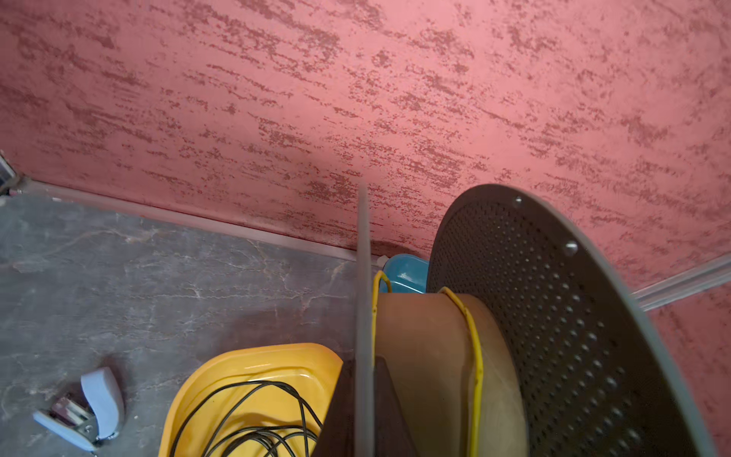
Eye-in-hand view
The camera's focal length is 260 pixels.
Work out whether the spool located at (554, 317) or the stapler located at (109, 404) is the more distant one. -> stapler
Could you check if the surface at (511, 238) is closer to the camera than 300 millimeters? Answer yes or no. -> yes
Range to the surface at (419, 230)? Answer in mm. Number only. -> 434
How far does the stapler located at (109, 404) sit from the surface at (552, 430)? Answer in mm. Number only. -> 341
In this picture, how far from the camera is the surface at (152, 398)? Answer in mm. Number only. -> 263
What's the camera-distance offset of the surface at (292, 173) beyond the surface at (552, 430)? Answer in mm. Number only. -> 260
